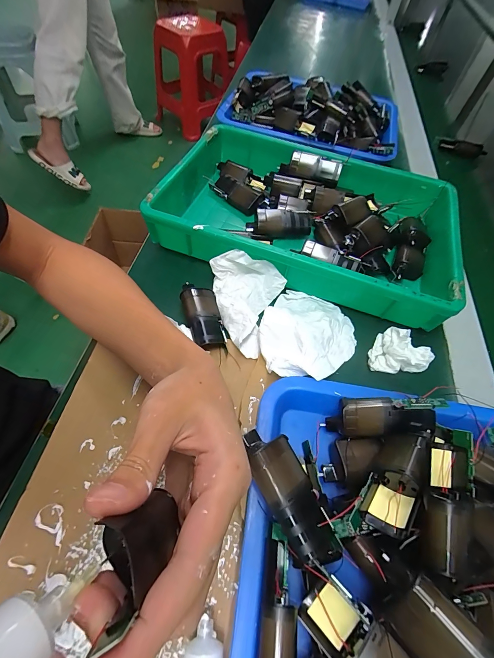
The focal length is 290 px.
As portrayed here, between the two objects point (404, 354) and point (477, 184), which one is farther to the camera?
point (477, 184)

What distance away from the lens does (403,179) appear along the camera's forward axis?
1.437 ft

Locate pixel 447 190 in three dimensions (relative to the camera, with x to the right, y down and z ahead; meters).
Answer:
(0.284, -0.195, 0.422)

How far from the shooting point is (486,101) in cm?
117.4

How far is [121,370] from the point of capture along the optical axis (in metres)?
0.298

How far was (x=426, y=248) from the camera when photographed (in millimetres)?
409

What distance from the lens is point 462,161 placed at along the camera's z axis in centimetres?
63.7

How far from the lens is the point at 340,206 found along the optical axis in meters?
0.404

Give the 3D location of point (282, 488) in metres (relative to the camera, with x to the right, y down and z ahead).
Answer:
(0.025, 0.112, 0.206)

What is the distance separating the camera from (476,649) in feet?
0.502

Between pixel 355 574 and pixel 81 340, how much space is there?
1.287m

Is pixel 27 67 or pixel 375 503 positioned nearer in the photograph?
pixel 375 503

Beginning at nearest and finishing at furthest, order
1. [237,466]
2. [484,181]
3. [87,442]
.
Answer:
[237,466] < [87,442] < [484,181]

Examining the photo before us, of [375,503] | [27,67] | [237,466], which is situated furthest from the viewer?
[27,67]

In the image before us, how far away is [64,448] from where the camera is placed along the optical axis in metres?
0.255

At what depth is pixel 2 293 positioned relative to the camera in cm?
109.1

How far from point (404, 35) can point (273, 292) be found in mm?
1451

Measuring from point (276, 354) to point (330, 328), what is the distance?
7.5 cm

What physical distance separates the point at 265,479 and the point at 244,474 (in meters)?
0.075

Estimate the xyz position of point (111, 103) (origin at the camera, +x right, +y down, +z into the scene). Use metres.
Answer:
(-0.859, -1.429, 1.874)

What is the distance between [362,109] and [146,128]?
77.27 inches

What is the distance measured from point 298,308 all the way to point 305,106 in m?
0.484

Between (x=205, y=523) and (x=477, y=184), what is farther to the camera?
(x=477, y=184)
